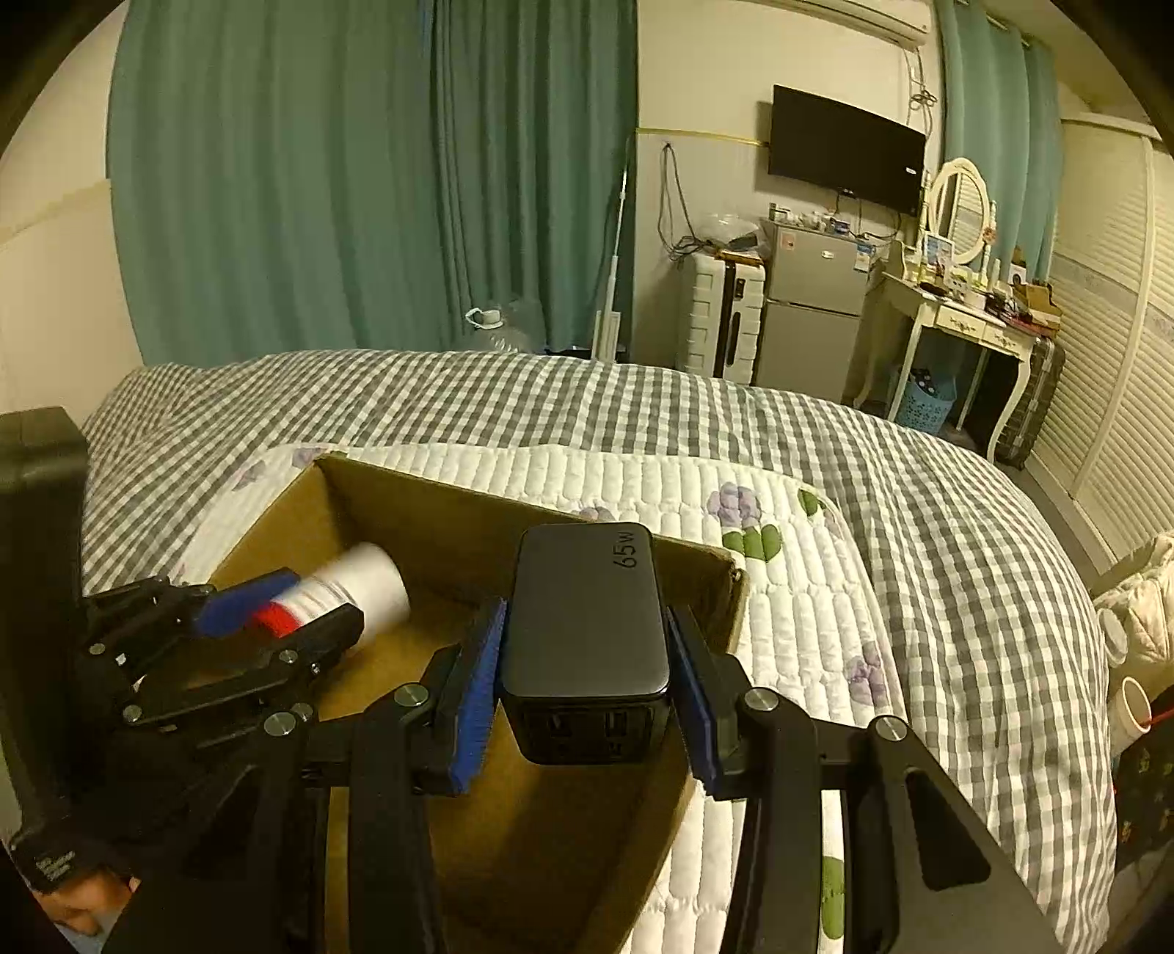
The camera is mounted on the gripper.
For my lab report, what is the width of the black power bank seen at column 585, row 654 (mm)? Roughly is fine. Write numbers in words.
Thirty-eight millimetres
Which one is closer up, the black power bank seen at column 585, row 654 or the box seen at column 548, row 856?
The black power bank
